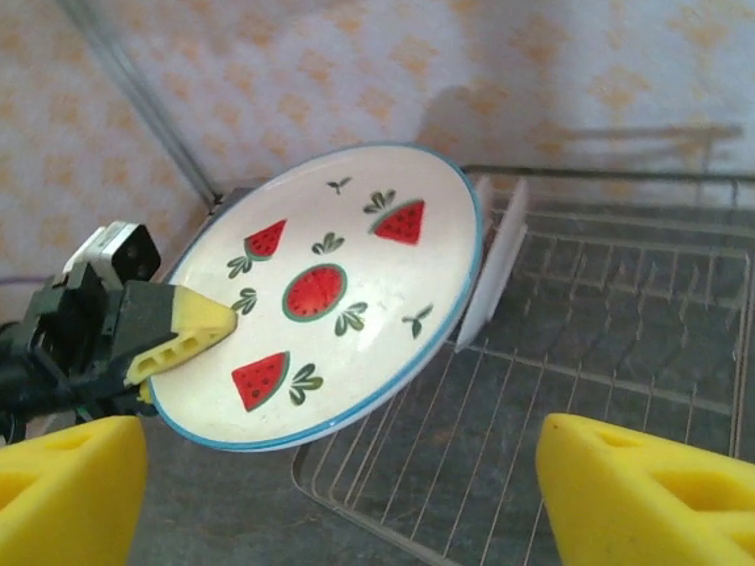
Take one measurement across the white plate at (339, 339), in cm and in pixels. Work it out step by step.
Physical size ≈ 19.5 cm
Edge pixels: (155, 402), (474, 196)
Size in pixels = √((474 - 155)² + (402 - 196)²) = 380 px
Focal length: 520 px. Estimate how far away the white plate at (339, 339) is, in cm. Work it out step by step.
Depth = focal length · physical size / size in pixels = 520 · 19.5 / 380 = 26.7 cm
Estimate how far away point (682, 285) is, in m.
0.521
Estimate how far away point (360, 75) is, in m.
0.661
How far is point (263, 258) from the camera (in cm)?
32.7
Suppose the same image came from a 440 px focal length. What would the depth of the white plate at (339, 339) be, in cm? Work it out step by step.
Depth = focal length · physical size / size in pixels = 440 · 19.5 / 380 = 22.6 cm
